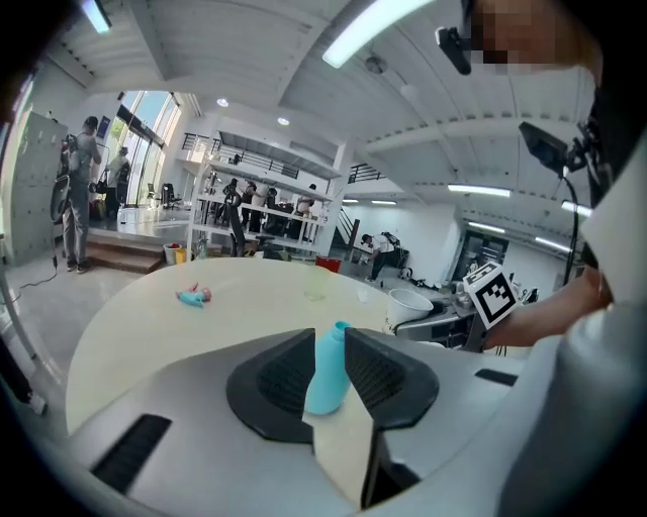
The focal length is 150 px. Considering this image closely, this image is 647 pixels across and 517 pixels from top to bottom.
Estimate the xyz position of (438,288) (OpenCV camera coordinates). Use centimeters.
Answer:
(367.0, 105.0, 430.8)

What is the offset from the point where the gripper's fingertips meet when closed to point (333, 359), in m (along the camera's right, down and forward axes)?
(0.000, 0.066, 0.046)

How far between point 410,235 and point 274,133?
7538mm

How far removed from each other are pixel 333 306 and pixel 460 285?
0.374m

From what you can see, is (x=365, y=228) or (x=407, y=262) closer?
(x=407, y=262)

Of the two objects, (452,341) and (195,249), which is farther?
(195,249)

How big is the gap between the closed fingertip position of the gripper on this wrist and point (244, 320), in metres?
0.300

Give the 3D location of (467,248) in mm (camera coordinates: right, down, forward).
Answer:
(5821, -314, 4967)

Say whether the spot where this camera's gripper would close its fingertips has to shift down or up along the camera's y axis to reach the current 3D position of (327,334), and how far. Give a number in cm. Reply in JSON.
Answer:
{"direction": "down", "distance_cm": 4.1}

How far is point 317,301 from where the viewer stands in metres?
0.502

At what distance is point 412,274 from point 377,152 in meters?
3.927

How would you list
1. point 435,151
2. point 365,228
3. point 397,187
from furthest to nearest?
point 365,228 > point 397,187 > point 435,151

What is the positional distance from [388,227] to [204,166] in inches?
220.53

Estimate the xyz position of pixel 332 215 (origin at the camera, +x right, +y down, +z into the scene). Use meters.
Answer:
(0.095, -0.702, 2.552)

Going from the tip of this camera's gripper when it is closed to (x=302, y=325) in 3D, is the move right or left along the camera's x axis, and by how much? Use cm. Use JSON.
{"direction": "left", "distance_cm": 6.8}

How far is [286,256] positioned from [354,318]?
180.6 centimetres

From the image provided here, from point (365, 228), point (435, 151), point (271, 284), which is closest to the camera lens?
point (271, 284)

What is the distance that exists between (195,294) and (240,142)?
2.266m

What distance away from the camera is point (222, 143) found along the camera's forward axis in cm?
166.3

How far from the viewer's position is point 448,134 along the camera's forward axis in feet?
4.581

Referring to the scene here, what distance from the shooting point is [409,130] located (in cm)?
183.4

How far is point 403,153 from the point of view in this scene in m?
2.581

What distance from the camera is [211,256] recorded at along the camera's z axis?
1910 mm

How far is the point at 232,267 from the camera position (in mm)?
564

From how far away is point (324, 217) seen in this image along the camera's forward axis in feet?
7.843

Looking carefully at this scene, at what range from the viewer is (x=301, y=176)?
23.129ft

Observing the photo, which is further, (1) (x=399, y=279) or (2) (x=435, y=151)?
(1) (x=399, y=279)
